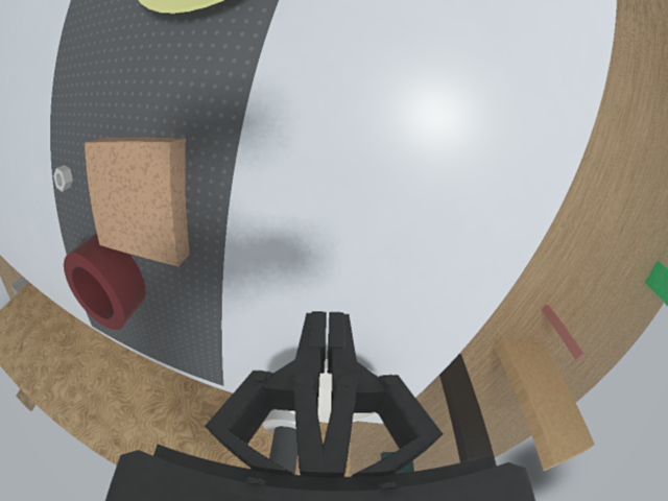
The distance from the box at (140, 195) to the nut at (66, 177) is 6 inches.
Measured from the camera, the closer of the surface at (538, 273) and the box at (140, 195) is the box at (140, 195).
The depth of the nut at (66, 177) is 7 inches.
The real-world distance between the surface at (154, 379) and the surface at (266, 293) is approximately 20 inches.
The picture puts the surface at (422, 213) at a depth of 8 inches.
Measured from the camera, the surface at (154, 379) is 19 inches away.
The surface at (266, 293) sits 10 inches from the camera.
Given the surface at (414, 254) and the surface at (73, 349), the farther one from the lens is the surface at (73, 349).
